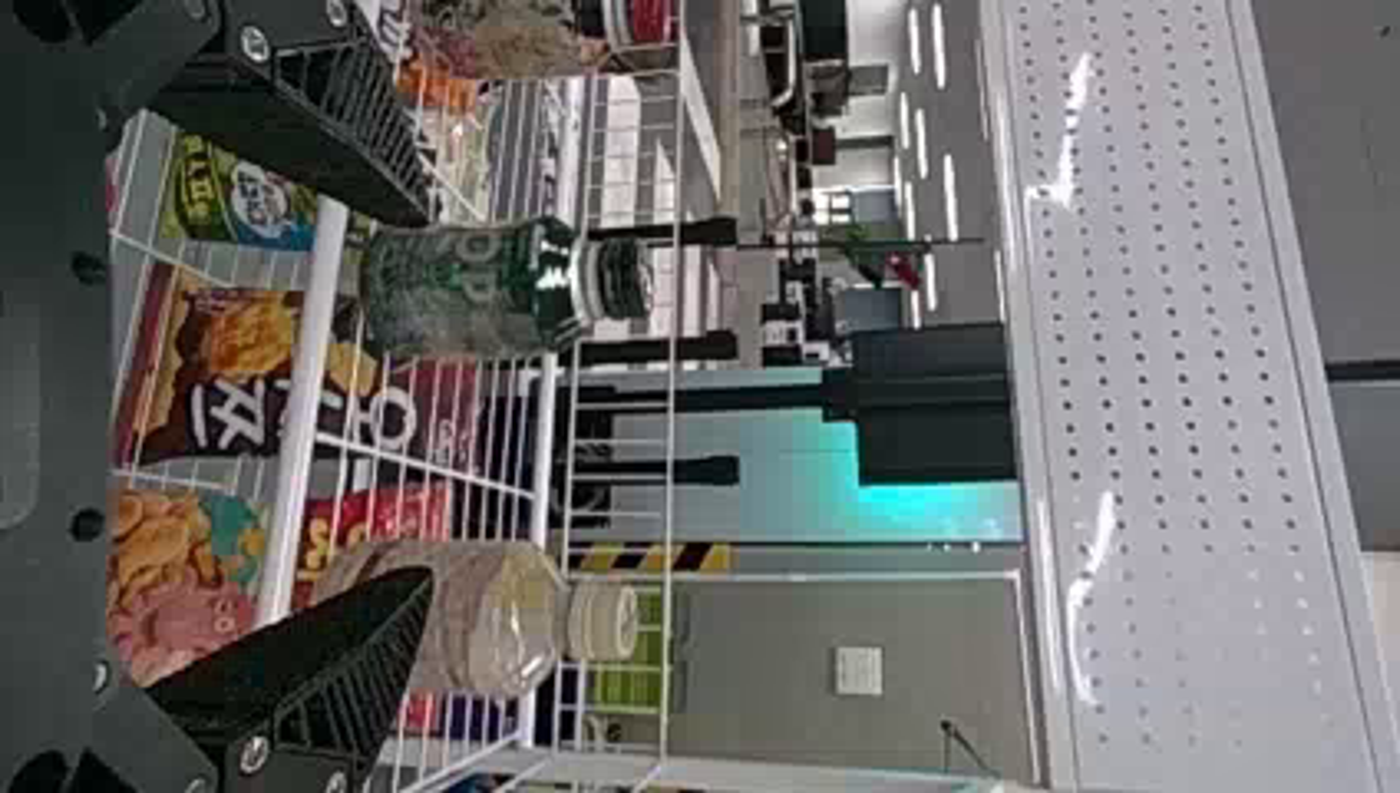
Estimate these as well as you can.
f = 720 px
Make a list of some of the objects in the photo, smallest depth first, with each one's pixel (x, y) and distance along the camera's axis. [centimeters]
clear plastic bottle: [503, 616], 28.2 cm
green bottle: [536, 285], 31.3 cm
white perforated metal panel: [1203, 616], 44.0 cm

